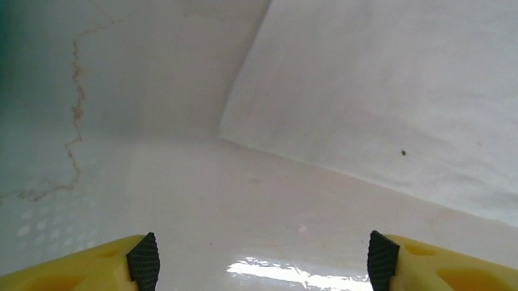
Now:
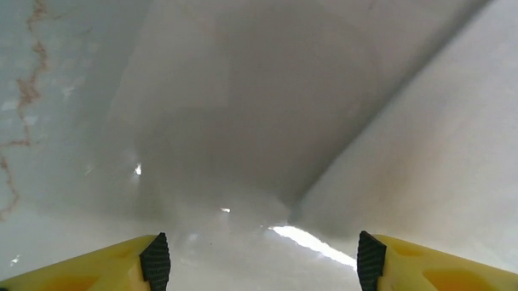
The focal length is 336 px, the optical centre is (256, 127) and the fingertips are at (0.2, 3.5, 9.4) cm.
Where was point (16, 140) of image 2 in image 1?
[75, 139]
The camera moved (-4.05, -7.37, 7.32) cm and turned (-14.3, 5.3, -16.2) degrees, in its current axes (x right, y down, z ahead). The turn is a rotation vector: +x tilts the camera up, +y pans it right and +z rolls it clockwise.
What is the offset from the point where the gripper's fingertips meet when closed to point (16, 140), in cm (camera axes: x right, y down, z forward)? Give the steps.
In image 1: (75, 139)
Lens distortion: small
Without the rotation = (75, 139) rotated by (14.3, -5.3, 16.2) degrees = (41, -9)
Disparity in y = -9 - 140 = -149 px
Pixels from centre = -9 - 127 = -136 px
Depth = (focal length · move down - pixels from centre · move ahead) / disparity = (336 · (-7.37) - (-136) · 7.32) / (-149) = (-2476.32 - (-995.52)) / (-149) = -1480.8 / (-149) = 9.9 cm
Right of the camera = (x - centre x) · depth / focal length = (16 - 256) · 9.9 / 336 = -7.1 cm
Down from the camera = (y - centre y) · depth / focal length = (140 - 127) · 9.9 / 336 = 0.4 cm
From the fingertips = (right, down, depth) - fingertips = (-7.1, 0.4, 9.9) - (0.2, 3.5, 9.4) = (-7.3, -3.1, 0.5) cm
Between the fingers? no
